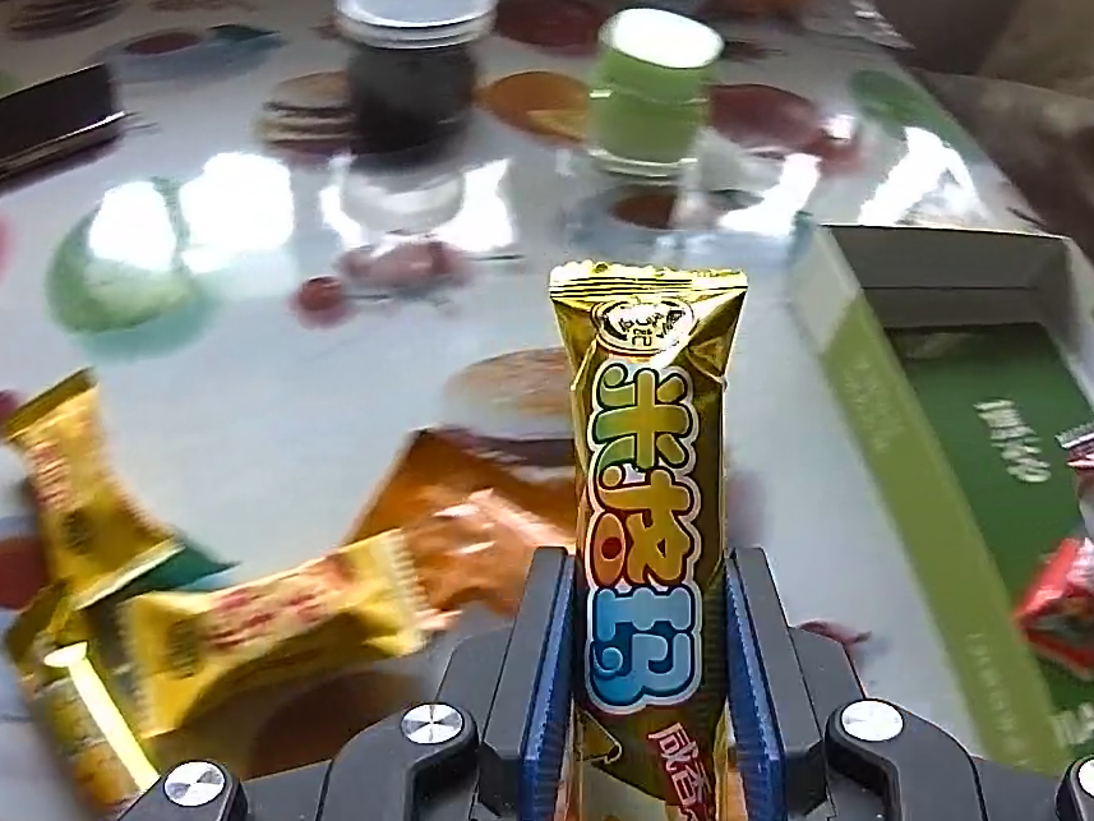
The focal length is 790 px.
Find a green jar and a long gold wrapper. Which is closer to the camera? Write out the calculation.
Green jar: at (649, 83), depth ≈ 31.7 cm
Long gold wrapper: at (649, 337), depth ≈ 12.8 cm
Compare the depths: 12.8 < 31.7
Closer to the camera: long gold wrapper
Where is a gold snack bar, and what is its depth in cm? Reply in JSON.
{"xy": [344, 608], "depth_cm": 17.9}
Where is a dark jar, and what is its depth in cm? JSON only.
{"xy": [415, 26], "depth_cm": 30.1}
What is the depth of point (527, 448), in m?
0.25
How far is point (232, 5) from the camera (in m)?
0.40
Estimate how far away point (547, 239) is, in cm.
31.1
